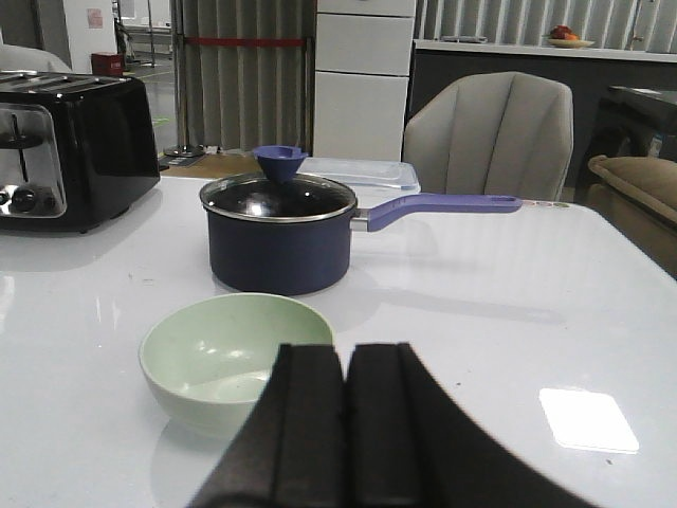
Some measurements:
### Now determine: the blue bowl at <280, 161> or the green bowl at <207, 357>, which is farther from the camera?
Comparing how far the blue bowl at <280, 161> and the green bowl at <207, 357> are from the camera, the farther is the blue bowl.

### width of the blue bowl at <280, 161>?
The true width of the blue bowl at <280, 161> is 0.046m.

